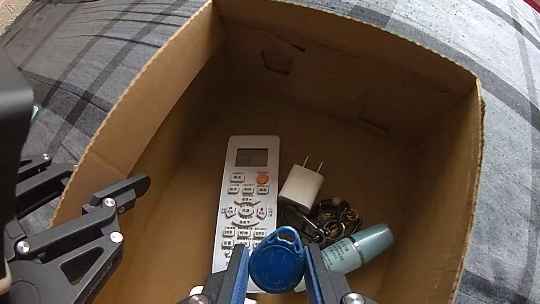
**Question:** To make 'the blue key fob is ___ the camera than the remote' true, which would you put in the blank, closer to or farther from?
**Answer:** closer to

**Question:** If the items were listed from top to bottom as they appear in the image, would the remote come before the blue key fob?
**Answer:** yes

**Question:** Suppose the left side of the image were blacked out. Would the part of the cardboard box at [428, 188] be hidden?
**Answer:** no

